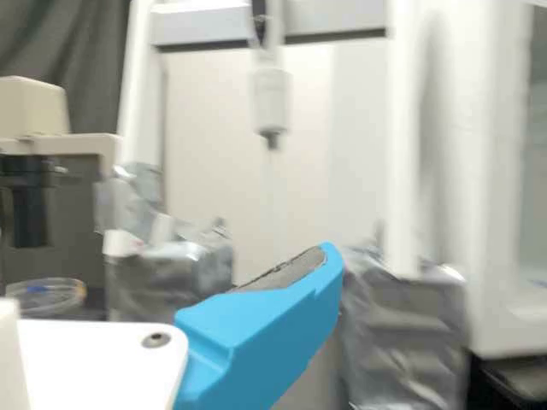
Prompt: If I'm looking through this camera, how far away is the surface at (98, 91)? Round it. Answer in a sentence.
Response: Its depth is about 105 centimeters.

Prompt: What's the spatial distance between the surface at (436, 298) and the surface at (216, 354)? Round it. Answer in a sentence.
Response: The distance is about 29 centimeters.

Prompt: How distant is the surface at (194, 292) from the surface at (159, 287)? Round it. Tell me briefly.
Response: Roughly 3 centimeters in a straight line.

Prompt: Please determine how far apart the surface at (425, 306) and the surface at (135, 246) are. Round it. Tell me briefly.
Response: Roughly 27 centimeters in a straight line.

Prompt: Determine whether the surface at (436, 298) is positioned farther from the camera than the surface at (135, 246).
Response: no

Prompt: Distance of the surface at (194, 292) from the lens? Round it. Answer in a sentence.
Response: I'd say 34 centimeters.

Prompt: From the camera, how far is the surface at (425, 306)? Round it. Tell me briefly.
Response: Close to 31 centimeters.

Prompt: Quick one: depth of the surface at (216, 354)? Round it. Tell me briefly.
Response: 7 centimeters.

